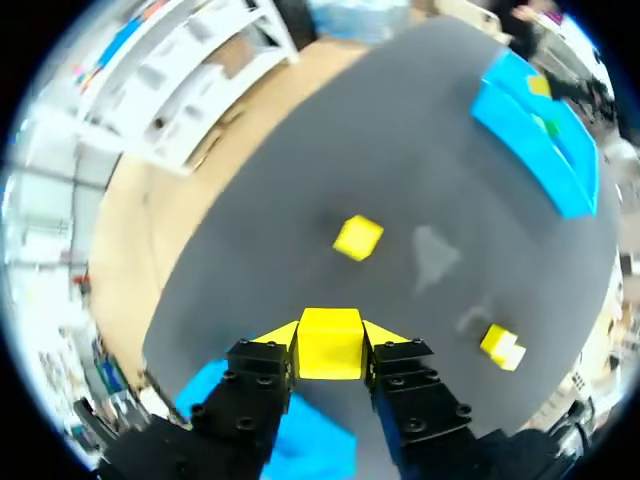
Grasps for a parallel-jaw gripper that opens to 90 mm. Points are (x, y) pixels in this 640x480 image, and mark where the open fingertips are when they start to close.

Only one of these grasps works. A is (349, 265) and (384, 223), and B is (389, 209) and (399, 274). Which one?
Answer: A

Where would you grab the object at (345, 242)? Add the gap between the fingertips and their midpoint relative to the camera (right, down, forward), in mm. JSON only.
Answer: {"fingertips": [[338, 225], [381, 253]], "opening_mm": 54, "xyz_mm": [31, -6, 218]}

